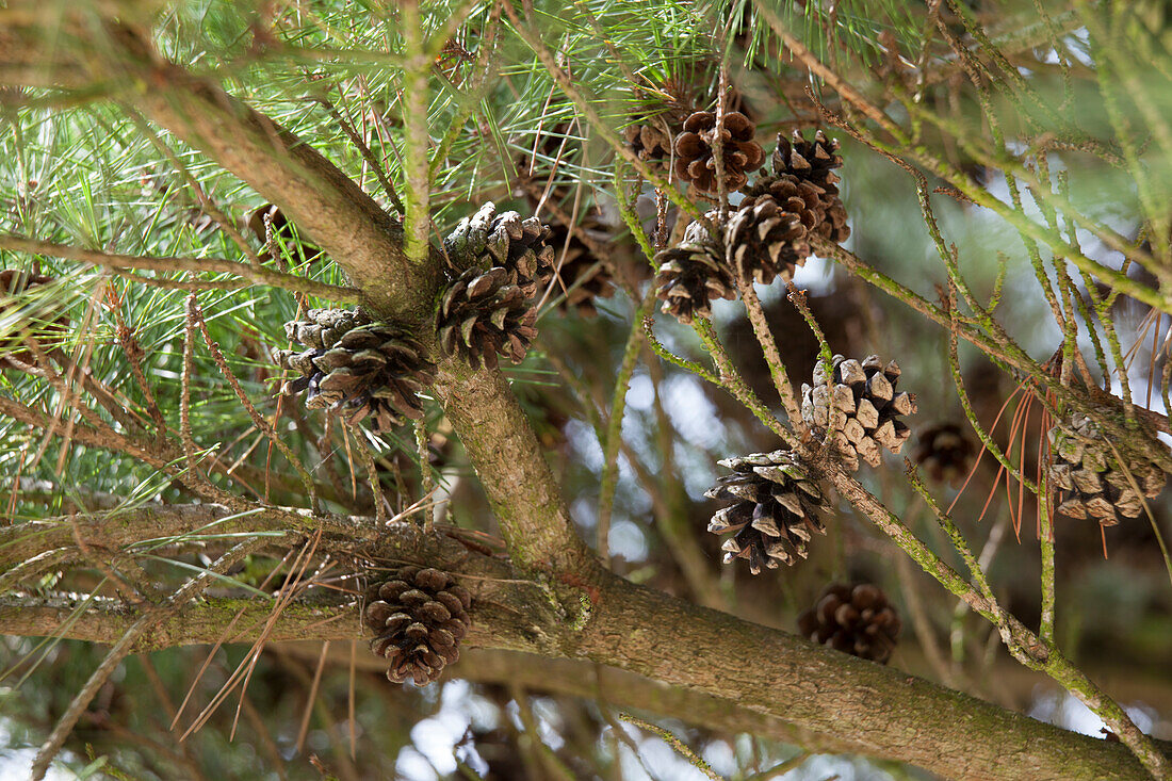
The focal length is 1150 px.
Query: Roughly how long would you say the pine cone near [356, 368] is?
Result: 0.055 m
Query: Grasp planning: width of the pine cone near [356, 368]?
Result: 0.037 m
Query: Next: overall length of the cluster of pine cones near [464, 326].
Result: 0.111 m
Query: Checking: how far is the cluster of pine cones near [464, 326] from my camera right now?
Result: 0.438 m
